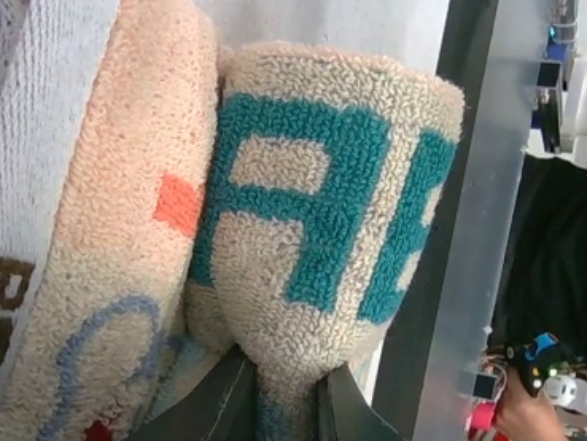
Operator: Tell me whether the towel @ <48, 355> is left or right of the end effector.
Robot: left
